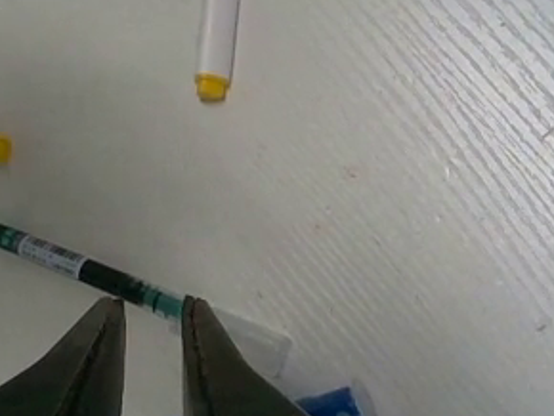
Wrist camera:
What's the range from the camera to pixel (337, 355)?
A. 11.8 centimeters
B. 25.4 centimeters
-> B
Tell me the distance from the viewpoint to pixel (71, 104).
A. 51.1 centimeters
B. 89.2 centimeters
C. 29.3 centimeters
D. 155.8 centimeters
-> C
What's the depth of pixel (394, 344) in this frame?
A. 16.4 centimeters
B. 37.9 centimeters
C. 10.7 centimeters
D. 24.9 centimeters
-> D
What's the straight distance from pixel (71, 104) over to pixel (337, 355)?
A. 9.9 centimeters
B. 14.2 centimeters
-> B
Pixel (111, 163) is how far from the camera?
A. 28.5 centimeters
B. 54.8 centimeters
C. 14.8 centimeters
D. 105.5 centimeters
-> A
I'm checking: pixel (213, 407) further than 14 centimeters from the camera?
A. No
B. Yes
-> A
